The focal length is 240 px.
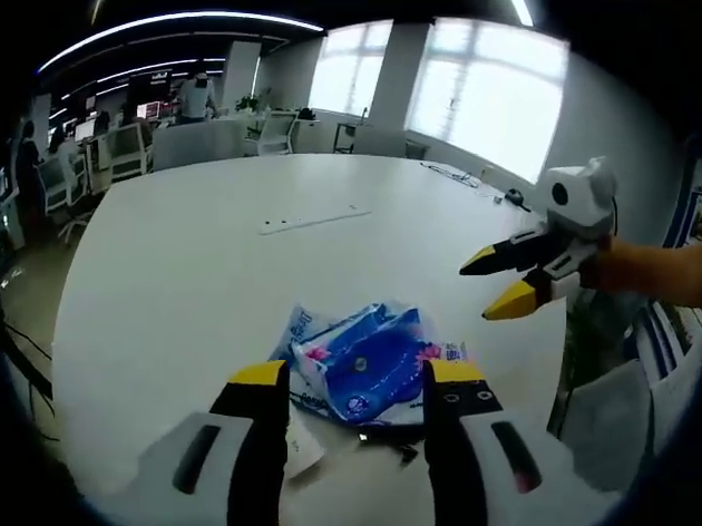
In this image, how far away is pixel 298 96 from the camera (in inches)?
152.96

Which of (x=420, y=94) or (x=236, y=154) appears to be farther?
(x=420, y=94)

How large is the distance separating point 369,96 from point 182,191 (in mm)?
3316

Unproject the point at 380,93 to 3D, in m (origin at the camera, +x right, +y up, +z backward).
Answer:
(0.388, 2.309, -2.563)

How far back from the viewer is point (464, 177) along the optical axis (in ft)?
4.855

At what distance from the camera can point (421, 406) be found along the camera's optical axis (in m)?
0.188

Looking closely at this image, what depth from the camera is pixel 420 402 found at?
7.59 inches

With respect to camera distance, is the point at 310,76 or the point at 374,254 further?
the point at 310,76

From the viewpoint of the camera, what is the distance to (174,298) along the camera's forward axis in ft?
0.838

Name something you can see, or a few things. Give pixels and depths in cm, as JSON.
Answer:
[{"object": "white paper scrap", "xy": [300, 446], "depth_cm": 12.6}, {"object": "white table", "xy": [194, 284], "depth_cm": 28.4}, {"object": "blue tissue pack", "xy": [367, 368], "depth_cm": 21.3}, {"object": "flatter white-and-blue pack", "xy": [300, 327], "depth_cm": 25.4}]

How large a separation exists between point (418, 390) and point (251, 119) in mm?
3243

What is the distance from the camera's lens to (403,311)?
0.847 feet

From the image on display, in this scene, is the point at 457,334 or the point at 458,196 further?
the point at 458,196

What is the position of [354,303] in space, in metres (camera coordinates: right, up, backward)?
(0.005, -0.057, -0.327)

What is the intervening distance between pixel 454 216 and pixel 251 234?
62.0 centimetres

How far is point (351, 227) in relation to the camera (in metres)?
0.503

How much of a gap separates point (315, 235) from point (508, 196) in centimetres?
155.4

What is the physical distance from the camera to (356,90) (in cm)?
293.7
